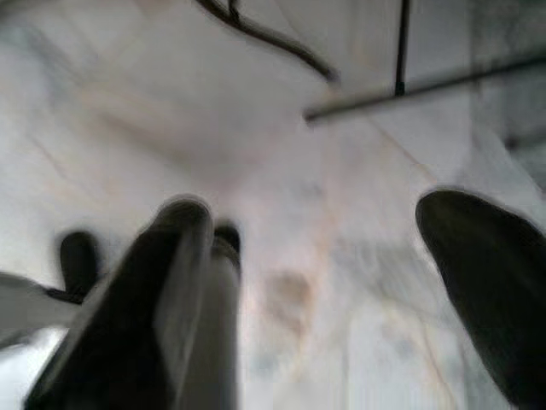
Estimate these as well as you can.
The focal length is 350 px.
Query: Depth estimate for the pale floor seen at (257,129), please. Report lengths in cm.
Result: 63.4
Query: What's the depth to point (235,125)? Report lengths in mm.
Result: 628
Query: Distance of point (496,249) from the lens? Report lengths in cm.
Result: 6.8
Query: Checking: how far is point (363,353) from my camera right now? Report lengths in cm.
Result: 64.9
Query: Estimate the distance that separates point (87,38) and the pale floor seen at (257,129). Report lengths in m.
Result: 0.335
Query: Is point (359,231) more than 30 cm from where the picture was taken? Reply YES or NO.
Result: YES
